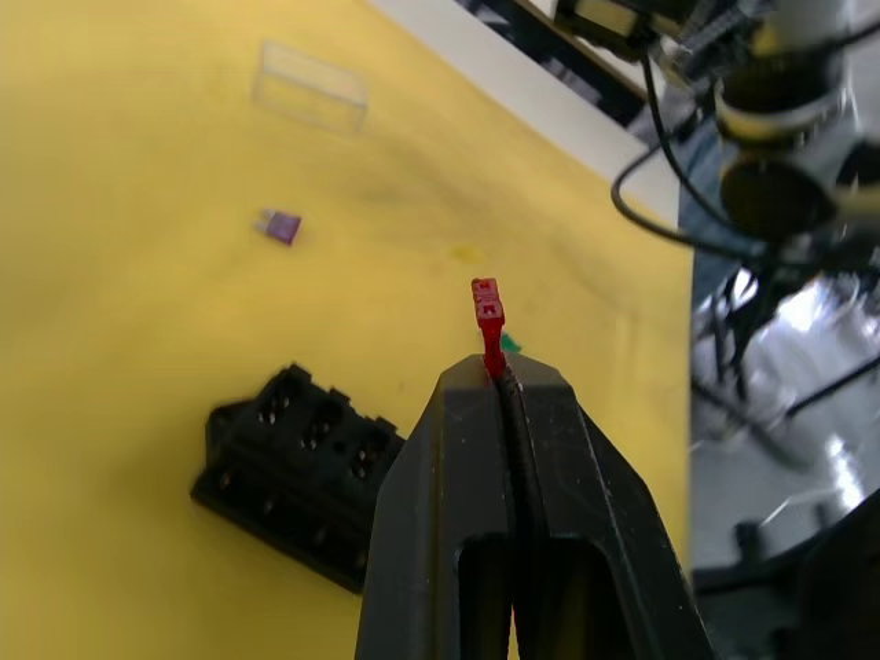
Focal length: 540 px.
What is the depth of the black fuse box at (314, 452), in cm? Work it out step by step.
Physical size ≈ 5.0 cm
Endpoints: (263, 539), (347, 398)
Apparent size = √((347 - 263)² + (539 - 398)²) = 164 px
Distance from the camera = focal length × physical size / apparent size = 540 × 5.0 / 164 = 16.5 cm
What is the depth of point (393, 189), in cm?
33.2
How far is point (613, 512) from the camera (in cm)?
6.1
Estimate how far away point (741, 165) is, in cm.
33.4
